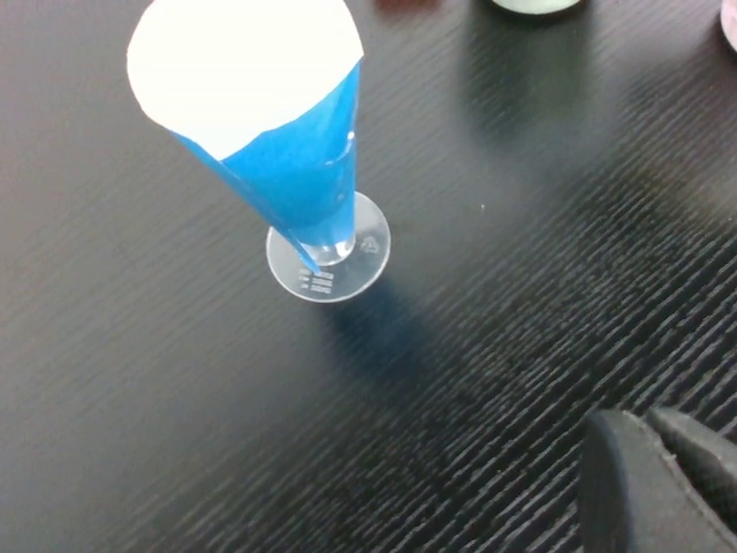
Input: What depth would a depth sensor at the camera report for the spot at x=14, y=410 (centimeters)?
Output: about 29.7 centimeters
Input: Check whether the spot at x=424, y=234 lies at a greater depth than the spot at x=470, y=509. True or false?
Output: true
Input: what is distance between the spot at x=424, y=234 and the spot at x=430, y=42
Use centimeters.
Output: about 10.6 centimeters
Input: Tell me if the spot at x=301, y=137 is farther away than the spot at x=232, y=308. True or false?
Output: false
